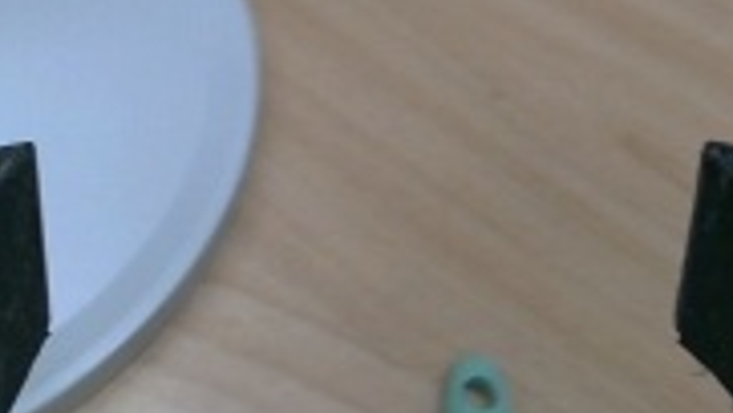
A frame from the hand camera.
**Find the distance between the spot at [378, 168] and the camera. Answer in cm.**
Estimated at 22.6 centimetres.

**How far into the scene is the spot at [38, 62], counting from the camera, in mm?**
It's 210 millimetres away.

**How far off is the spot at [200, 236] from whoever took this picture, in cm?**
It's about 19.5 centimetres away.

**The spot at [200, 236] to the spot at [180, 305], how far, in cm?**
It comes to 1.6 centimetres.

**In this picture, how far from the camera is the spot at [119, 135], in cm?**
I'd say 20.4 centimetres.

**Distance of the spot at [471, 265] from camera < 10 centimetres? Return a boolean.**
false

